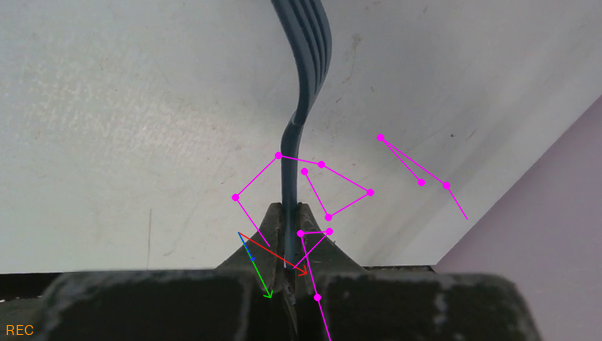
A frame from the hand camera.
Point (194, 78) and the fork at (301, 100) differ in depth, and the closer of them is the fork at (301, 100).
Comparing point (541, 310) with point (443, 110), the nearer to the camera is point (443, 110).
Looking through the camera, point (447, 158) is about 47.3cm away.
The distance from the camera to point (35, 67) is 17.0cm.
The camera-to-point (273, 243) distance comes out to 9.5cm.
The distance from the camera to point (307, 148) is 31.5cm.
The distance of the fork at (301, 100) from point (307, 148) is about 20.7cm.
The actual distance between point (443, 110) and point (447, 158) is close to 10.5cm.
